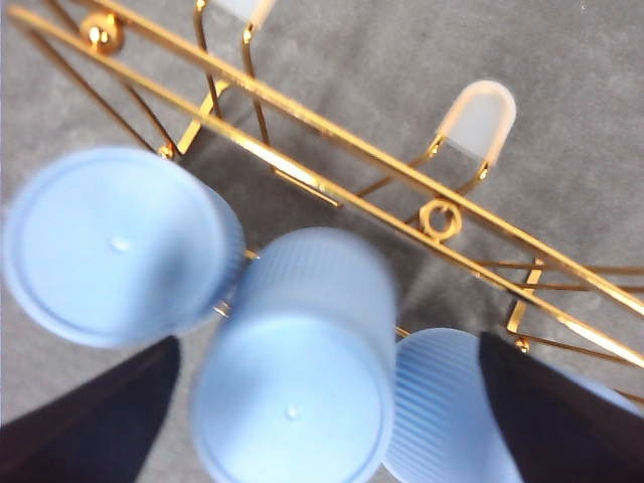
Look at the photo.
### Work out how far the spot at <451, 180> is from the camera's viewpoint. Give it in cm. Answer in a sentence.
The range from the camera to the spot at <451, 180> is 28.6 cm.

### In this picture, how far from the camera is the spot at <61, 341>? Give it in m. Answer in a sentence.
The z-distance from the camera to the spot at <61, 341> is 0.262 m.

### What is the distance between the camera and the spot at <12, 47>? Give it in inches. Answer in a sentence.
The spot at <12, 47> has a depth from the camera of 10.6 in.

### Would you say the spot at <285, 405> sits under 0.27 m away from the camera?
Yes

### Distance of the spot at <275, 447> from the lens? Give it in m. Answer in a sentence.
Along the camera's viewing axis, the spot at <275, 447> is 0.121 m out.

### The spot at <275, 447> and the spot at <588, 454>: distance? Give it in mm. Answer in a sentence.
distance from the spot at <275, 447> to the spot at <588, 454> is roughly 75 mm

